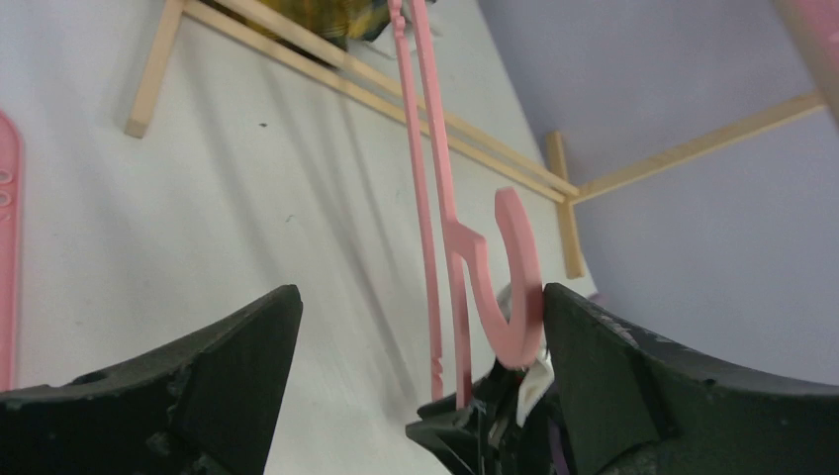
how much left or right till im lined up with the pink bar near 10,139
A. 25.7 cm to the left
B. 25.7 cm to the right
A
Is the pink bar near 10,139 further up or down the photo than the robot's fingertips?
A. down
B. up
B
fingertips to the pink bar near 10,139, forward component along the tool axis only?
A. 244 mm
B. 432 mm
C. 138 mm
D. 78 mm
C
